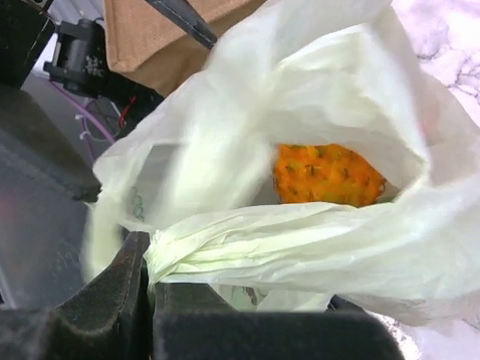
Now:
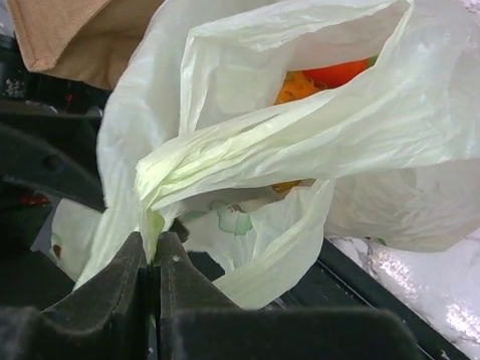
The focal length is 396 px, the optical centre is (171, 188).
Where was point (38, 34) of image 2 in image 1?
[125, 37]
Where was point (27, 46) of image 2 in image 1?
[113, 46]
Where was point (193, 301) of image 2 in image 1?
on the gripper
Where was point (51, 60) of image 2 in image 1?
[133, 64]
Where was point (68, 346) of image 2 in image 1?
on the gripper
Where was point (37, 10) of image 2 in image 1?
[129, 14]
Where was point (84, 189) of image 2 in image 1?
moved
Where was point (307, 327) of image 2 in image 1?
on the gripper
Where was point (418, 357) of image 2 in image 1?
on the gripper
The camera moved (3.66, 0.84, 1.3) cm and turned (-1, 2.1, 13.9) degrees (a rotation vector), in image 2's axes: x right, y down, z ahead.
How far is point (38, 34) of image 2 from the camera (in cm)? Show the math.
In image 1: (125, 37)
Lens distortion: small
With the camera's turn undone = (125, 37) rotated by (1, -2.1, -13.9) degrees = (74, 46)
Disparity in x = 74 - 38 = 36 px
Pixels from centre = 74 - 171 = -97 px
Depth = (focal length · move right - pixels from centre · move ahead) / disparity = (396 · 3.66 - (-97) · 1.3) / 36 = (1449.36 - (-126.1)) / 36 = 1575.46 / 36 = 43.8 cm
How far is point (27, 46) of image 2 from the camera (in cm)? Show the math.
In image 1: (113, 46)
Lens distortion: small
With the camera's turn undone = (113, 46) rotated by (1, -2.1, -13.9) degrees = (64, 57)
Disparity in x = 64 - 27 = 37 px
Pixels from centre = 64 - 171 = -107 px
Depth = (focal length · move right - pixels from centre · move ahead) / disparity = (396 · 3.66 - (-107) · 1.3) / 37 = (1449.36 - (-139.1)) / 37 = 1588.46 / 37 = 42.9 cm
